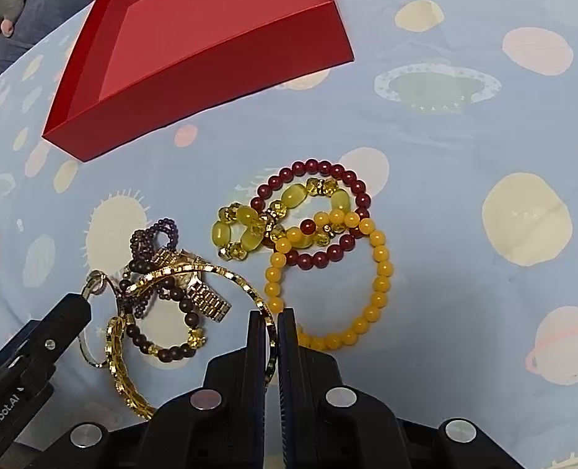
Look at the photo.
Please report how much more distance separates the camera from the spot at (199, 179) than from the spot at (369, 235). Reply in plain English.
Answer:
Looks like 2.3 in.
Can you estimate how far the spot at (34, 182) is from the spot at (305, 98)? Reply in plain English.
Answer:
It comes to 11.1 in.
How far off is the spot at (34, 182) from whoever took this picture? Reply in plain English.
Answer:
12.6 in, roughly.
